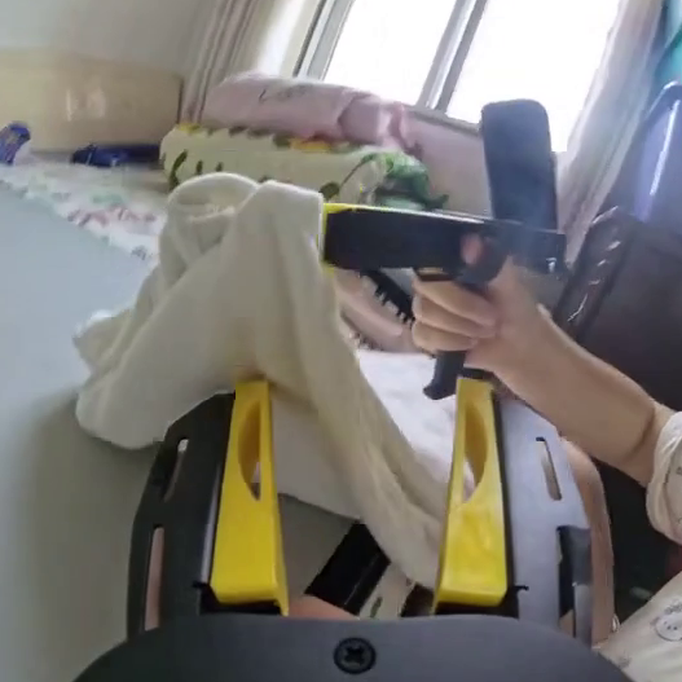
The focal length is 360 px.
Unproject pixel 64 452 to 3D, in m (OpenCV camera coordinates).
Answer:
(-0.311, 0.115, 0.326)

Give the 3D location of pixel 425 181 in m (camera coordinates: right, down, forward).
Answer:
(0.415, -0.813, 1.727)

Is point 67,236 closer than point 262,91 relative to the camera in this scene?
Yes

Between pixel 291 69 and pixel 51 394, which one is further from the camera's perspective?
pixel 291 69

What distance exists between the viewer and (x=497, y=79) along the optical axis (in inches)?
79.29

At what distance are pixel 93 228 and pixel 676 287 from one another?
1.824m

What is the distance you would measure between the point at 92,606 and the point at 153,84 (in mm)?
3941

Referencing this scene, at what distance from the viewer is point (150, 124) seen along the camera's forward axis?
2903 mm

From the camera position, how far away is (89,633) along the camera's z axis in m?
0.188

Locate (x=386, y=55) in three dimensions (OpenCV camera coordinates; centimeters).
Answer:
(31.3, -224.4, 235.4)

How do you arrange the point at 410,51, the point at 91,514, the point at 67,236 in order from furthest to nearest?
the point at 410,51 → the point at 67,236 → the point at 91,514

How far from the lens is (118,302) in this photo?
63.8 centimetres

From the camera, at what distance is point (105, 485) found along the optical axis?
0.313 metres

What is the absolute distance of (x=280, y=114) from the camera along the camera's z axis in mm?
1681

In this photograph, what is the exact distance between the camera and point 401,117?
1692 mm

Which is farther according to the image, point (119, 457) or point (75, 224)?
point (75, 224)

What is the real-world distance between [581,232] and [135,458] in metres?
1.930

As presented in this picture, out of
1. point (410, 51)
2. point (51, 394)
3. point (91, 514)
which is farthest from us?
point (410, 51)

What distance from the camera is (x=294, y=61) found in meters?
2.567

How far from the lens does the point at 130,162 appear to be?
2.471 meters

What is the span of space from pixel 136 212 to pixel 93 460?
125.8 cm

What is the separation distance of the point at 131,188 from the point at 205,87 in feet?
5.143

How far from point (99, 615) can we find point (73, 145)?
3543 mm
